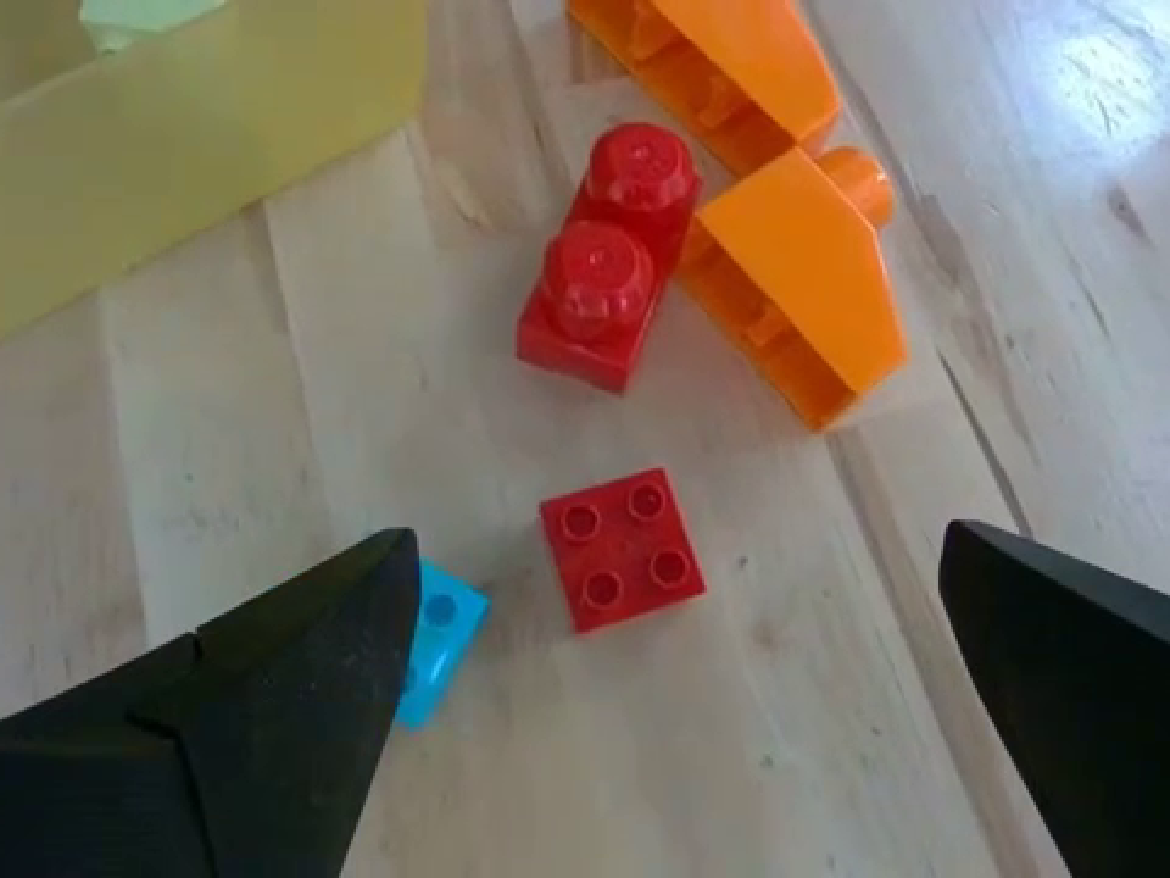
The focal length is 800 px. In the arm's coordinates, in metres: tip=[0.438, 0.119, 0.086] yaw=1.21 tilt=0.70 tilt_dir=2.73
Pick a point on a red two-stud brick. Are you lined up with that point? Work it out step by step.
Red two-stud brick: at (608, 257)
Going straight down, the gripper lands at: (651, 637)
Error right in the picture: about -0.012 m
Error up in the picture: about 0.084 m
Picture right, in the arm's axes = (cos(yaw), sin(yaw)) = (cos(1.21), sin(1.21)) = (0.353, 0.936)
Picture up, in the arm's axes = (-sin(yaw), cos(yaw)) = (-0.936, 0.353)
Move = error right * picture right + error up * picture up = -0.012 * (0.353, 0.936) + 0.084 * (-0.936, 0.353) = (-0.083, 0.018) m
Goal = tip + move = (0.438, 0.119) + (-0.083, 0.018) = (0.355, 0.137) m
Length of the move = sqrt((-0.083)^2 + 0.018^2) = 0.085 m
Lined up (within 0.02 m)? 0.085 >= 0.02, so no
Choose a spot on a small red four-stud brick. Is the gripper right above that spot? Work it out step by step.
Small red four-stud brick: at (617, 549)
Going straight down, the gripper lands at: (651, 637)
Error right in the picture: about -0.009 m
Error up in the picture: about 0.018 m
Picture right, in the arm's axes = (cos(yaw), sin(yaw)) = (cos(1.21), sin(1.21)) = (0.353, 0.936)
Picture up, in the arm's axes = (-sin(yaw), cos(yaw)) = (-0.936, 0.353)
Move = error right * picture right + error up * picture up = -0.009 * (0.353, 0.936) + 0.018 * (-0.936, 0.353) = (-0.020, -0.002) m
Goal = tip + move = (0.438, 0.119) + (-0.020, -0.002) = (0.418, 0.117) m
Length of the move = sqrt((-0.020)^2 + (-0.002)^2) = 0.02010 m
Lined up (within 0.02 m)? 0.02010 >= 0.02, so no
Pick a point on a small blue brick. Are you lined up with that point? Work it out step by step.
Small blue brick: at (439, 640)
Going straight down, the gripper lands at: (651, 637)
Error right in the picture: about -0.048 m
Error up in the picture: about -0.003 m
Picture right, in the arm's axes = (cos(yaw), sin(yaw)) = (cos(1.21), sin(1.21)) = (0.353, 0.936)
Picture up, in the arm's axes = (-sin(yaw), cos(yaw)) = (-0.936, 0.353)
Move = error right * picture right + error up * picture up = -0.048 * (0.353, 0.936) + (-0.003) * (-0.936, 0.353) = (-0.014, -0.046) m
Goal = tip + move = (0.438, 0.119) + (-0.014, -0.046) = (0.424, 0.073) m
Length of the move = sqrt((-0.014)^2 + (-0.046)^2) = 0.048 m
Lined up (within 0.02 m)? 0.048 >= 0.02, so no
